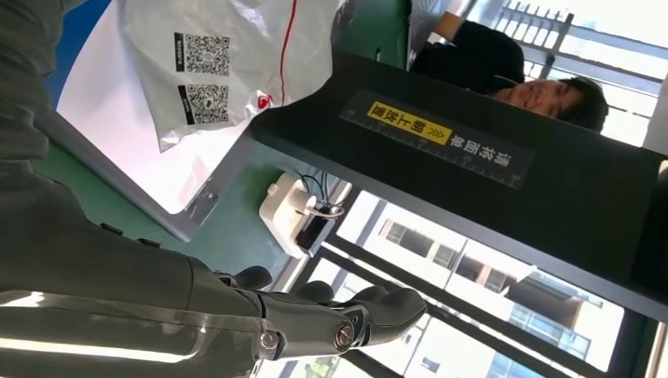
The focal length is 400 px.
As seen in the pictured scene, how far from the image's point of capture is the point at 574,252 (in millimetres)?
365

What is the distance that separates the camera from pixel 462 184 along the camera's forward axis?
414 millimetres

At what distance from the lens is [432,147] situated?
17.16 inches

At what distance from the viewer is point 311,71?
0.410 m

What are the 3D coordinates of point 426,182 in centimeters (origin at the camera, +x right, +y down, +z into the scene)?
(9.5, -0.7, 42.1)

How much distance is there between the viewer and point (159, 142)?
347 millimetres

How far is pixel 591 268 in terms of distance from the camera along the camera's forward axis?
0.359 metres

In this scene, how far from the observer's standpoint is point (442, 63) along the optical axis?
109.9cm

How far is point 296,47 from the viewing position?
15.03 inches

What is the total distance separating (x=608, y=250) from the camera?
36.2cm
